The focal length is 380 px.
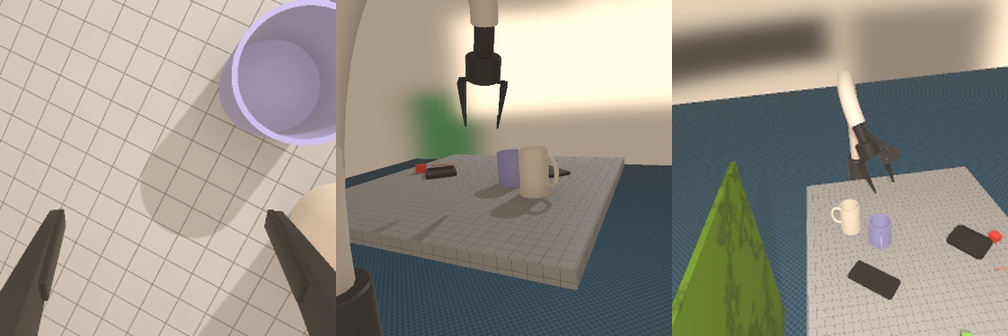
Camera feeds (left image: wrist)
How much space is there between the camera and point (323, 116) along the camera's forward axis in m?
0.244

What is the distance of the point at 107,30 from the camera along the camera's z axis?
0.917 ft

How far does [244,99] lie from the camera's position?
0.278 metres

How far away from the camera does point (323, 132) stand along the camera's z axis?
0.212m

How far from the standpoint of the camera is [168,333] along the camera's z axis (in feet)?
1.014
